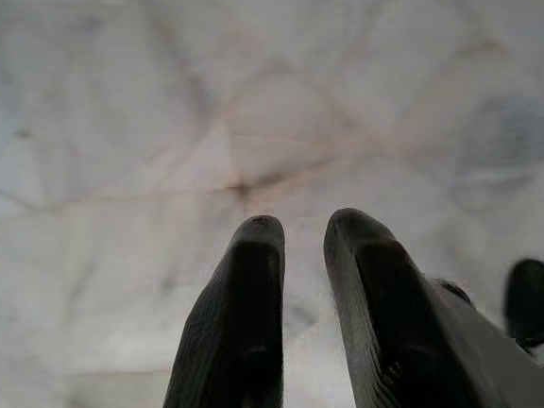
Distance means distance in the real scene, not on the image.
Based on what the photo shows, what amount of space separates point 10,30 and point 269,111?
0.611 m

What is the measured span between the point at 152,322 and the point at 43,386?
285mm

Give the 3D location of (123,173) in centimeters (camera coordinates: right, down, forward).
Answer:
(-30.3, -6.2, 78.0)

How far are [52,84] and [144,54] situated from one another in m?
0.211

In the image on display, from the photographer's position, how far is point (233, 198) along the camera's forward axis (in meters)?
0.713

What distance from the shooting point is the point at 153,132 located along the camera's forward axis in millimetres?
778

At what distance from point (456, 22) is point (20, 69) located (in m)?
0.919

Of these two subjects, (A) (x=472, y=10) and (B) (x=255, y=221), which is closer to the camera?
(B) (x=255, y=221)

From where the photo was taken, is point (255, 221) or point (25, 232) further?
point (25, 232)

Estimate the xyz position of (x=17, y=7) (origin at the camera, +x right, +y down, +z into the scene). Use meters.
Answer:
(-0.559, -0.432, 0.839)

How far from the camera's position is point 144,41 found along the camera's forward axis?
0.798 meters

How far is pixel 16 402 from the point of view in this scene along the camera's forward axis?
793mm

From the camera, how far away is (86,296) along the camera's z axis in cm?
77.2

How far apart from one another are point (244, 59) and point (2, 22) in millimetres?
553

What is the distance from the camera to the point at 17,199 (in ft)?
2.664

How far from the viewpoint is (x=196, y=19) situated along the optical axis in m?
0.790

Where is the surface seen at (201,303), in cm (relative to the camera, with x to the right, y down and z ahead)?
(-1.3, 1.8, 7.0)

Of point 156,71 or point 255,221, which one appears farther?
point 156,71

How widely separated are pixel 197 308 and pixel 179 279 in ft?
2.241

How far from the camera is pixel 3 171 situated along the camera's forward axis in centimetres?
82.0

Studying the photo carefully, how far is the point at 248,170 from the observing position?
71.5 centimetres
